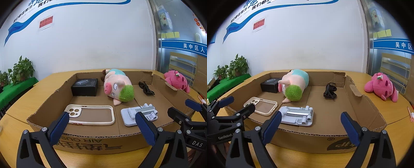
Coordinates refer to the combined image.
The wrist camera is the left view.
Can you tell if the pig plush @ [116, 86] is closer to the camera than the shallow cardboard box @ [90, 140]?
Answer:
nope
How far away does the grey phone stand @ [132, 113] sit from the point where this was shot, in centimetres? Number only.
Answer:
20
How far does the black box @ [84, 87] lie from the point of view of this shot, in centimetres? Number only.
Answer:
31
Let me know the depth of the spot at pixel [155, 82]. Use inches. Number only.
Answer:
15
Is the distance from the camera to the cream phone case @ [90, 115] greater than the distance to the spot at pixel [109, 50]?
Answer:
nope
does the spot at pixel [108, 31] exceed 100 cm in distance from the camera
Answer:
nope
